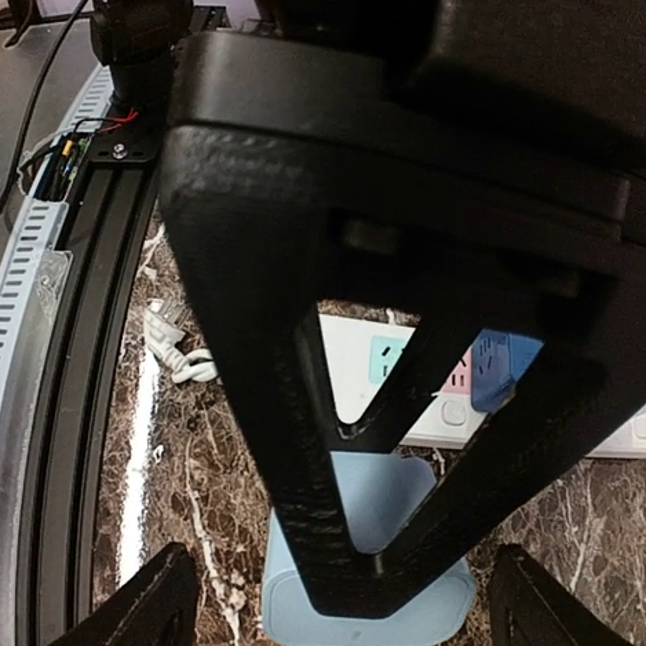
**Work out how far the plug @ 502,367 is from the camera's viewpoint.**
about 27.0 cm

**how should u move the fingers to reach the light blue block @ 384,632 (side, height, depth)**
right 0.8 cm; down 0.6 cm; back 1.3 cm

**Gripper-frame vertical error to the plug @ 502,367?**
down 4.8 cm

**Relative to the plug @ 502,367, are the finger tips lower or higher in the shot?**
lower

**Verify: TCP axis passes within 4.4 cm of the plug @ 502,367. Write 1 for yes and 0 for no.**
0

